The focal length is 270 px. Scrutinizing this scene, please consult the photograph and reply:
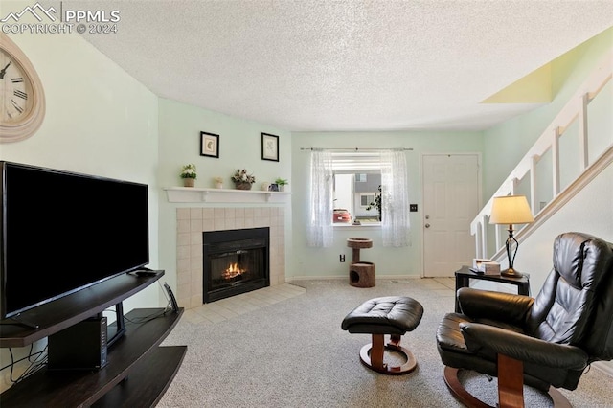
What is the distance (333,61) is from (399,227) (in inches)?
112

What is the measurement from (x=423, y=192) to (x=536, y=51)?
97.5 inches

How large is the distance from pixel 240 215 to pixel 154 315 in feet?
6.28

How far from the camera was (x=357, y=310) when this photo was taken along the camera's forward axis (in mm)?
2049

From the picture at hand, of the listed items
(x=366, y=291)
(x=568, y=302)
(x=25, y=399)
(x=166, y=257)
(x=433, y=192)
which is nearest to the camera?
(x=25, y=399)

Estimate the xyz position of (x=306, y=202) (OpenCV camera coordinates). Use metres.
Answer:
(-0.01, -0.02, 4.35)

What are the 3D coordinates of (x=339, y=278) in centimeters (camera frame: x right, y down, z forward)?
(53, 118, 432)

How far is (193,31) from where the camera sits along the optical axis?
1850 mm

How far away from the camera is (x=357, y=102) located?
10.2 feet

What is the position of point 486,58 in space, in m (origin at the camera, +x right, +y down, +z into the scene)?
(1.48, -1.19, 2.23)

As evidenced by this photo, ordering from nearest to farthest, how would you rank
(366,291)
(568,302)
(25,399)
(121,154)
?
(25,399) < (568,302) < (121,154) < (366,291)

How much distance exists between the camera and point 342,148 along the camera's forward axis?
4.38m

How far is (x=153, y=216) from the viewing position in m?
2.87

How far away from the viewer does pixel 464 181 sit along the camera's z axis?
14.4 ft

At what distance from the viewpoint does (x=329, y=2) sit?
1.60 meters

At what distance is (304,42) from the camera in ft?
6.50

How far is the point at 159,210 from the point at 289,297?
6.17 ft

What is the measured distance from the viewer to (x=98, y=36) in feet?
6.21

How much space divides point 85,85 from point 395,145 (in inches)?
153

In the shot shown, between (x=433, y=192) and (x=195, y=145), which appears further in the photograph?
(x=433, y=192)

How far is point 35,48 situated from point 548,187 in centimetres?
479

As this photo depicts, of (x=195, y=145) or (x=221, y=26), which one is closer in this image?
(x=221, y=26)

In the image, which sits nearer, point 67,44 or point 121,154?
point 67,44
